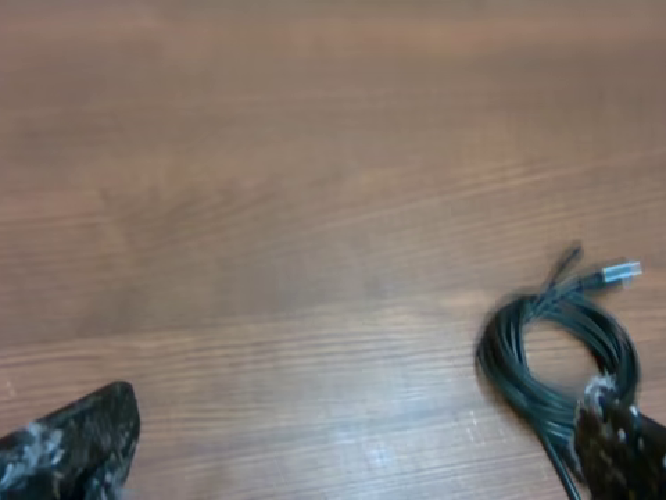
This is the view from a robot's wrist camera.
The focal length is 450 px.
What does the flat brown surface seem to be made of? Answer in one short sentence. It seems to be made of wood or a wood-look laminate.
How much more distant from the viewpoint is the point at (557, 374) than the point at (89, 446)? 20.7 cm
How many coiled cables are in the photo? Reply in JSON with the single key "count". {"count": 1}
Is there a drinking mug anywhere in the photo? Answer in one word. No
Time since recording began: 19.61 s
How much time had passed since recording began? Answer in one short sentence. 19.61 s had passed since recording began.
